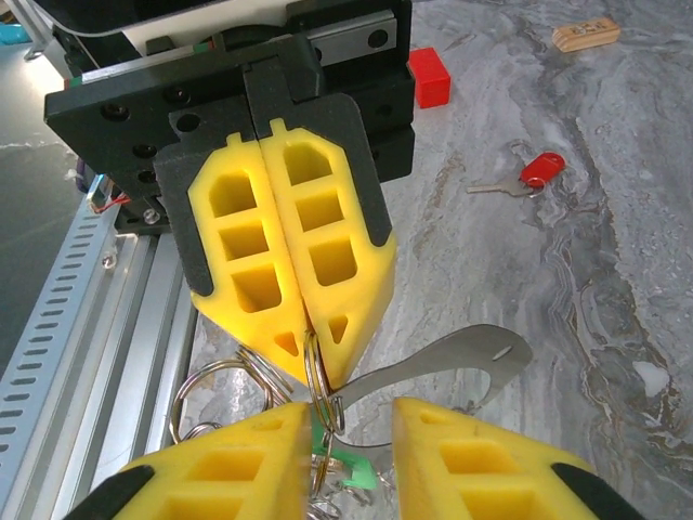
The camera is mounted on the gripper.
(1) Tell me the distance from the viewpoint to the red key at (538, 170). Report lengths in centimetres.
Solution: Around 35.1 centimetres
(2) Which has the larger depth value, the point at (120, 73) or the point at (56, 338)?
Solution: The point at (56, 338)
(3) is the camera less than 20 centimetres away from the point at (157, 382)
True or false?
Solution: False
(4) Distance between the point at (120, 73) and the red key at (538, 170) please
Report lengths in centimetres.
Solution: Around 32.6 centimetres
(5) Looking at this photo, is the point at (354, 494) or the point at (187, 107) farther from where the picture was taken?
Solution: The point at (354, 494)
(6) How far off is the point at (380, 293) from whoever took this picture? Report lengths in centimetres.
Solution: Around 10.3 centimetres
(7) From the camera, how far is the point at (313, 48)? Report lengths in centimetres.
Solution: Around 11.3 centimetres
